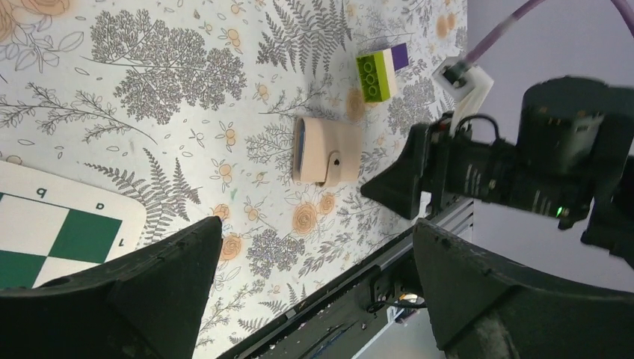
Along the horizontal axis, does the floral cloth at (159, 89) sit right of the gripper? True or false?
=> false
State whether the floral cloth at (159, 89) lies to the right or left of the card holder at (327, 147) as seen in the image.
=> left
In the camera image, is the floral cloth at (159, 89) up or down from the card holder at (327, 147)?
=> up
